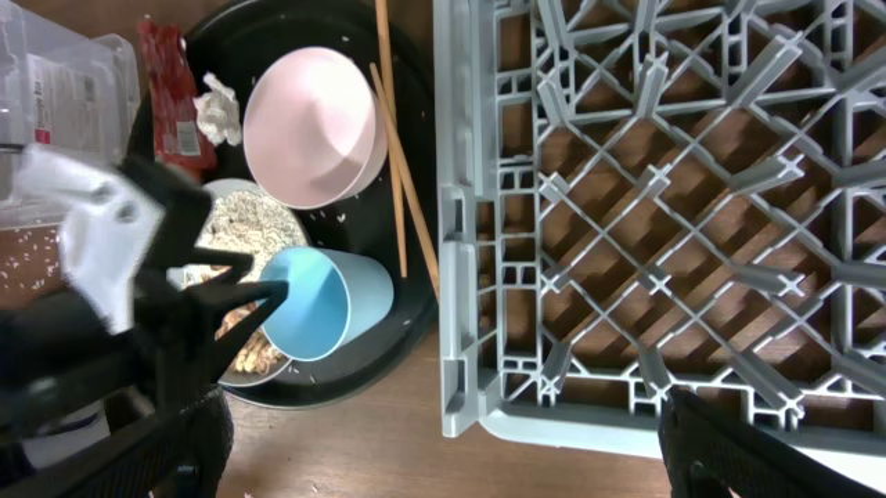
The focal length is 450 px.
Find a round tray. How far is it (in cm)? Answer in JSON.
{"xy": [256, 29], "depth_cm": 41.0}
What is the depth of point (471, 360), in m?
0.270
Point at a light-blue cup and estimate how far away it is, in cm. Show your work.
Pixel: (319, 278)
Edges: (327, 249), (327, 354)
Size in the image = 354 - 249 = 105 px
Actual size: about 7.2 cm
Depth = focal length * actual size / size in the image = 450 * 7.2 / 105 = 30.9 cm
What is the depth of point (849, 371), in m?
0.251
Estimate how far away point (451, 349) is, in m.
0.247
